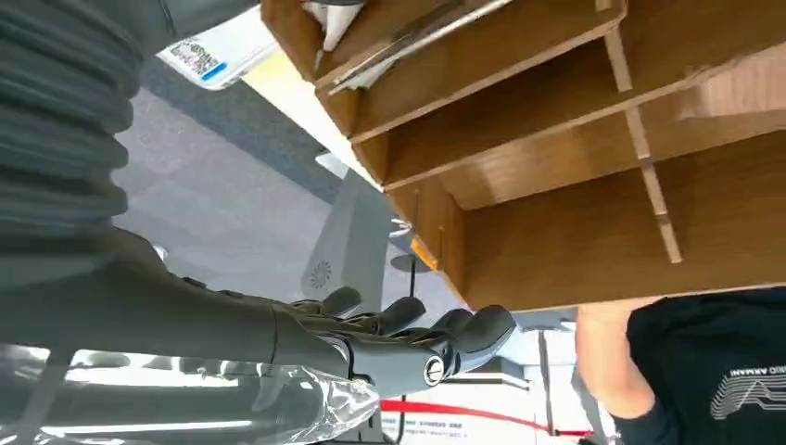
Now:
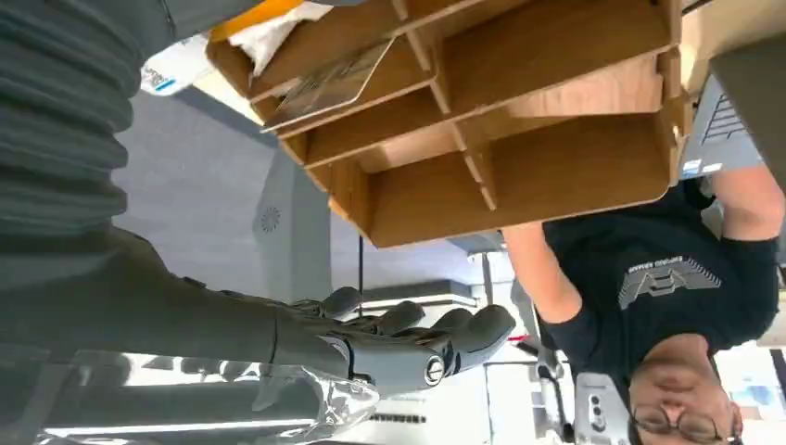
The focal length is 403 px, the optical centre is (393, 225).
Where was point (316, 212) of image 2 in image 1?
[372, 266]
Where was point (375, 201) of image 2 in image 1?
[475, 248]
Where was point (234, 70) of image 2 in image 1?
[298, 40]
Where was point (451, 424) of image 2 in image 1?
out of view
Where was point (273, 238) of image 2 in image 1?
[322, 292]
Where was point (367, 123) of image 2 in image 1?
[483, 121]
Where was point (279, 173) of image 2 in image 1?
[335, 225]
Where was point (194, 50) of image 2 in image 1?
[249, 25]
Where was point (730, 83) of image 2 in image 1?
out of view
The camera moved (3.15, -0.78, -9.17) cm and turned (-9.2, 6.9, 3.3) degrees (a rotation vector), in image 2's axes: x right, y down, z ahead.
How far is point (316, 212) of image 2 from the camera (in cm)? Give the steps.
Same point in image 1: (372, 266)
Lens distortion: small
Without the rotation = (372, 266) rotated by (9.2, -6.9, -3.3) degrees = (323, 204)
Disparity in y = 204 − 212 = -8 px, too small to triangulate
Depth by eye ≈ 145.8 cm
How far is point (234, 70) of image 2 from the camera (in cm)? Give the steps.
Same point in image 1: (298, 40)
Lens distortion: small
Without the rotation = (298, 40) rotated by (9.2, -6.9, -3.3) degrees = (219, -47)
Disparity in y = -47 − 70 = -117 px
Pixels from centre = -47 − 225 = -272 px
Depth = (focal length × move down − pixels from centre × move ahead) ÷ disparity = (403 × (-0.78) − (-272) × (-9.17)) ÷ (-117) = (-314.34 − 2494.24) ÷ (-117) = -2808.58 ÷ (-117) = 24.0 cm
